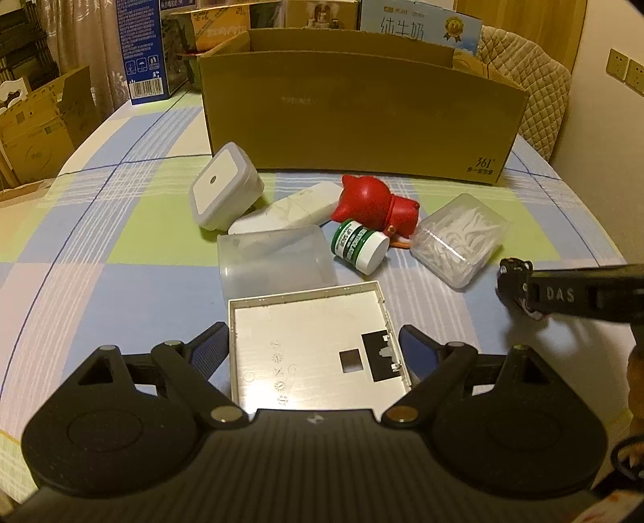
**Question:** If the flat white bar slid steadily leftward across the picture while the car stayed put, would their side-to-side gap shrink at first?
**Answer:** No

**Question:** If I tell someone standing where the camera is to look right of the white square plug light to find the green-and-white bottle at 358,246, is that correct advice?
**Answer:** Yes

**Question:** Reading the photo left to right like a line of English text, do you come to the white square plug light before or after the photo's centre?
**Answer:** Before

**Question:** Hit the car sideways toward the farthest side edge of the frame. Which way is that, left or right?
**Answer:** Left

